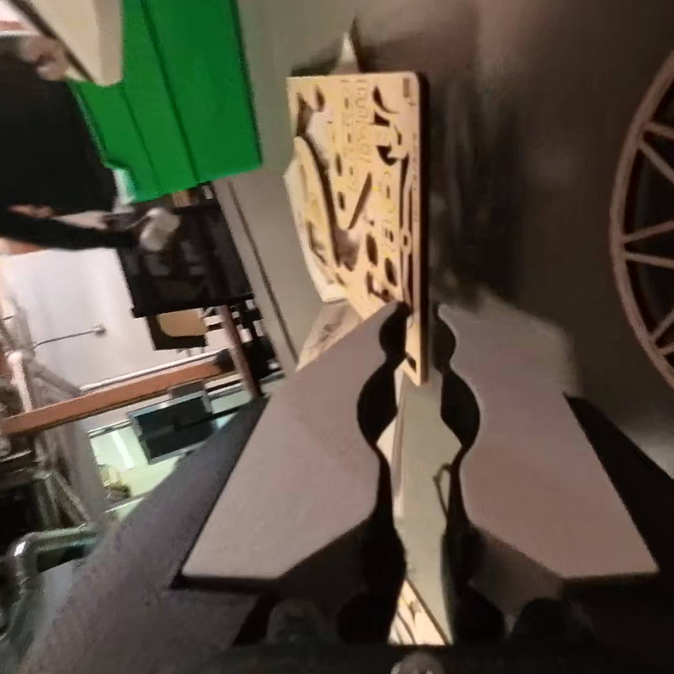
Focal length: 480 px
Find the real distance, not the image one, between the point at (157, 527) and the point at (174, 268). In cm, please. No need to be exact. Answer in a sentence.

distance from the point at (157, 527) to the point at (174, 268) is roughly 220 cm

depth from camera for the point at (174, 268)
In cm, please. No need to be exact. Answer in a sentence.

The camera sees the point at (174, 268) at a depth of 216 cm.

Which is closer to the camera if you compare the point at (157, 527) and the point at (498, 318)? Answer in a sentence.

Comparing the point at (157, 527) with the point at (498, 318), the nearer to the camera is the point at (157, 527).

Estimate depth: the point at (106, 618). In cm, please. No need to be exact. Answer in a sentence.

Relative to the camera, the point at (106, 618) sits at a depth of 6 cm.

How do the point at (373, 665) and the point at (351, 498) compare, which is closer to the camera? Answer in a sentence.

In this photo, of the point at (373, 665) and the point at (351, 498), the one closer to the camera is the point at (373, 665).

the depth at the point at (72, 33) in cm? No need to be exact. Answer in a sentence.

From the lens, the point at (72, 33) is about 12 cm away.

